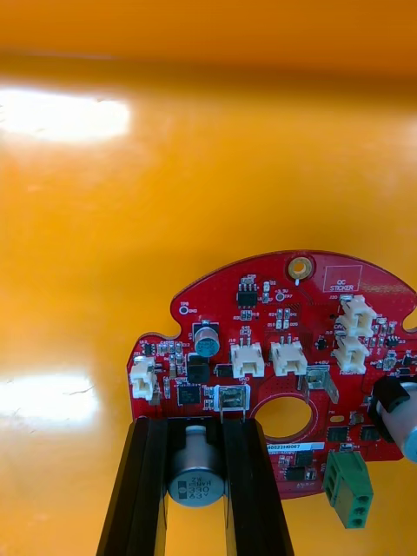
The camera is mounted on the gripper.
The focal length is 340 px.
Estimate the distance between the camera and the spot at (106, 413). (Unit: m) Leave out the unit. 0.143
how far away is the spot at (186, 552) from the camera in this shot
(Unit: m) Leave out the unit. 0.172
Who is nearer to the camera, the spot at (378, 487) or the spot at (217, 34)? spot at (217, 34)
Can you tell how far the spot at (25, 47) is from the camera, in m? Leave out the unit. 0.099
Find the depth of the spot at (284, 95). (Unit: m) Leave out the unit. 0.106
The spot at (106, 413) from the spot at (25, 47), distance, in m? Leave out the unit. 0.134
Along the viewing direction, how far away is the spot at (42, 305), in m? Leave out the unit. 0.127
